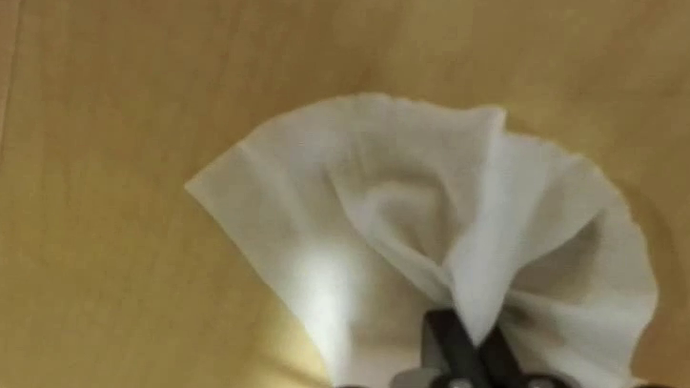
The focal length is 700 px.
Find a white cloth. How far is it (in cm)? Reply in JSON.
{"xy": [426, 226], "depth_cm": 15.6}
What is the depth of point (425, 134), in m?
0.147
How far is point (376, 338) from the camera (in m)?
0.178
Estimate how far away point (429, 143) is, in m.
0.147
